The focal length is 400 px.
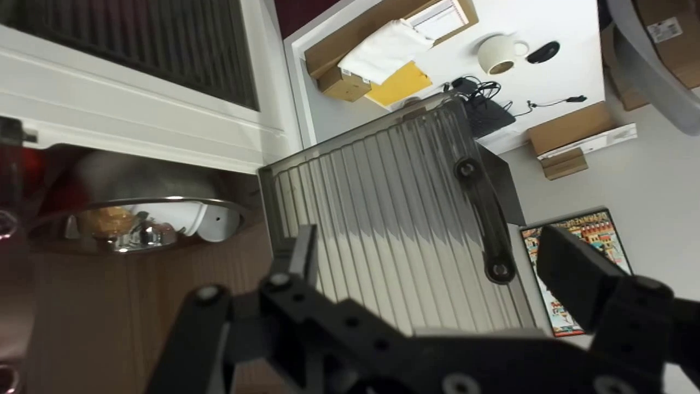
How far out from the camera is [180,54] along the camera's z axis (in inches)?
13.79

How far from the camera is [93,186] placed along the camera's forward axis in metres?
0.304

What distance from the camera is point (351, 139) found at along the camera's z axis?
0.341 m

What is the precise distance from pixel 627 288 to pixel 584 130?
7.555 feet

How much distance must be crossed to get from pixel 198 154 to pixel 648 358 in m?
0.318

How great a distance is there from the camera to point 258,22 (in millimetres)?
451

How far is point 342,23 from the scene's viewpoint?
3.854 ft

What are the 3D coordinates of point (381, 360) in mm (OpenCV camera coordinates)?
(6, 33, 81)

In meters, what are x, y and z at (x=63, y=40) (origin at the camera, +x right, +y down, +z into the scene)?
(-0.199, -0.109, 0.278)

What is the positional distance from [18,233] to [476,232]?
0.275 meters

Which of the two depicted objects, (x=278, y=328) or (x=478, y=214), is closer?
(x=278, y=328)

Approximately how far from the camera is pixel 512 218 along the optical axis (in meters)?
2.027

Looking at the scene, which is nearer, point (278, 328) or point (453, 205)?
point (278, 328)

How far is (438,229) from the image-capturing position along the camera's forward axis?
304 millimetres

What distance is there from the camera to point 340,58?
1.178 meters

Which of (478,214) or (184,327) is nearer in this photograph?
(184,327)

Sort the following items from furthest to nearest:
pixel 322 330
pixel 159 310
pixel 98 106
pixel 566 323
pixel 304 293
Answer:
1. pixel 566 323
2. pixel 159 310
3. pixel 98 106
4. pixel 304 293
5. pixel 322 330

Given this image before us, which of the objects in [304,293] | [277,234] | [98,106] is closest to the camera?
[304,293]

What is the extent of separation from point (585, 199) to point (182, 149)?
8.210 feet

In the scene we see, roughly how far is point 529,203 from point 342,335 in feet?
8.640

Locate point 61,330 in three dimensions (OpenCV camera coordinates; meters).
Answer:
(-0.301, 0.137, 0.418)

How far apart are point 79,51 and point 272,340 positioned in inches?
10.96

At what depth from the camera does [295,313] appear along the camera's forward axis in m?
0.102
